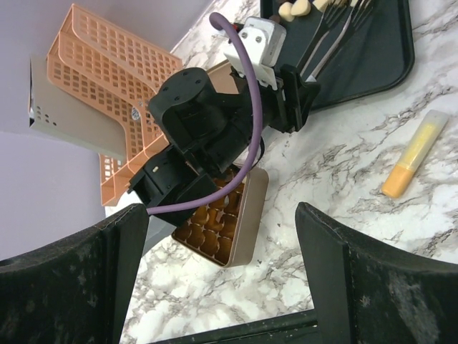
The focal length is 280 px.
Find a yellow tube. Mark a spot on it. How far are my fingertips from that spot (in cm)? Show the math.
Where the fingertips would meet: pixel (220, 210), depth ≈ 14.9 cm
Yellow tube: pixel (398, 180), depth ≈ 35.5 cm
Forward = object depth − fingertip depth = 35.5 − 14.9 = 20.6 cm
Right of the fingertips ≈ 21.9 cm
Down from the fingertips ≈ -1.1 cm
Straight-line distance = √(forward² + right² + down²) = √(20.6² + 21.9² + (-1.1)²) = 30.1 cm
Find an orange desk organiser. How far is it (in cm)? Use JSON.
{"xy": [101, 64], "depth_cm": 65.9}
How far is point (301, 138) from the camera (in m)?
0.478
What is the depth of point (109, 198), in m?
0.798
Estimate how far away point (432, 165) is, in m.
0.346
